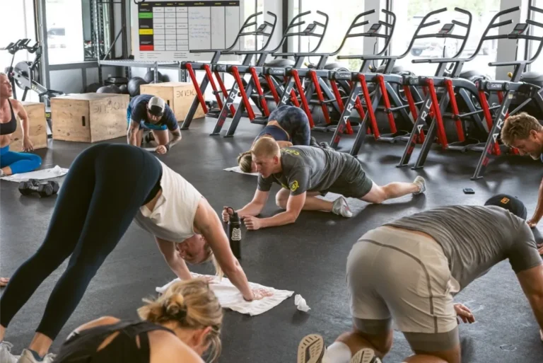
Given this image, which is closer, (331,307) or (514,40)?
(331,307)

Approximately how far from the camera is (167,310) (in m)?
1.58

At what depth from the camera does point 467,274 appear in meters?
2.15

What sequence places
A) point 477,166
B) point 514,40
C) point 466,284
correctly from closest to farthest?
point 466,284, point 477,166, point 514,40

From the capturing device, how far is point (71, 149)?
7570mm

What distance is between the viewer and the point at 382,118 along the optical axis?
8281mm

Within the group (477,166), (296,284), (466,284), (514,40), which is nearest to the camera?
(466,284)

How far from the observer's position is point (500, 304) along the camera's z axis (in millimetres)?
3279

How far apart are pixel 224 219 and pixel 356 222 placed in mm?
1029

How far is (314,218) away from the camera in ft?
16.0

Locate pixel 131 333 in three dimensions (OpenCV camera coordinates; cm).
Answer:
(-28, 30, 133)

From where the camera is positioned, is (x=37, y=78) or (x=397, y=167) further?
(x=37, y=78)

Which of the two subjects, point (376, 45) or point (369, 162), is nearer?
point (369, 162)

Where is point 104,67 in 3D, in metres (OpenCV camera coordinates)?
(-3.08, -2.10, 12.41)

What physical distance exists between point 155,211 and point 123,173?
0.23 m

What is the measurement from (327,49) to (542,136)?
7842mm

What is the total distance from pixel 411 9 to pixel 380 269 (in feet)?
27.1

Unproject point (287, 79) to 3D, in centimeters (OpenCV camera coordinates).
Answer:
(21, -132, 871)

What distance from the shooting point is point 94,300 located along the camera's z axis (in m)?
3.32

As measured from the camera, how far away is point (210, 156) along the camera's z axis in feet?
23.5

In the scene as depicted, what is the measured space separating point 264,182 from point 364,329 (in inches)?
91.2

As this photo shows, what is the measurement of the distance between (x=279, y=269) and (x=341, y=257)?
436 mm

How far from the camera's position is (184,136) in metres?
8.49
